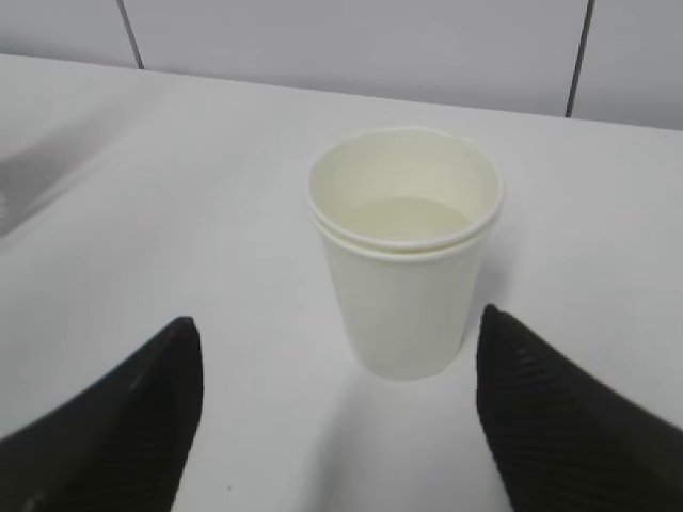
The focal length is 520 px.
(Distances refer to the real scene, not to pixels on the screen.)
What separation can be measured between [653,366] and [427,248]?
129mm

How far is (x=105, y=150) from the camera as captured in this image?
414mm

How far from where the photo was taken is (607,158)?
348 millimetres

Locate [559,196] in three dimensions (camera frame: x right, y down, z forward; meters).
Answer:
(0.132, -0.024, 0.323)

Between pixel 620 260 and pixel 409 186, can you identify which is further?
pixel 620 260

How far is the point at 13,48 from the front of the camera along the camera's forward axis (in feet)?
1.903

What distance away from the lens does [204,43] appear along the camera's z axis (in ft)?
1.601

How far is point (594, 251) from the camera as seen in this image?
0.285 meters

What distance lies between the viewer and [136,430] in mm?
82

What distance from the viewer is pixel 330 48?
44.8 cm

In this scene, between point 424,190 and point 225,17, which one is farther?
point 225,17

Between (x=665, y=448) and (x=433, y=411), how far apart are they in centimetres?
16.1

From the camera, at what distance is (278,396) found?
23.4 cm

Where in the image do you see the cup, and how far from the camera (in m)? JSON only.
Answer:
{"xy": [404, 278], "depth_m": 0.186}

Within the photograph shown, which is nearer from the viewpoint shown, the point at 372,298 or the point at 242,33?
the point at 372,298

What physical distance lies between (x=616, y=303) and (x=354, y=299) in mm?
138

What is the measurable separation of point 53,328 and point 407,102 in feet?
0.985

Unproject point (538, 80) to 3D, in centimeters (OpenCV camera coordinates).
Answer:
(14.8, -11.9, 40.2)
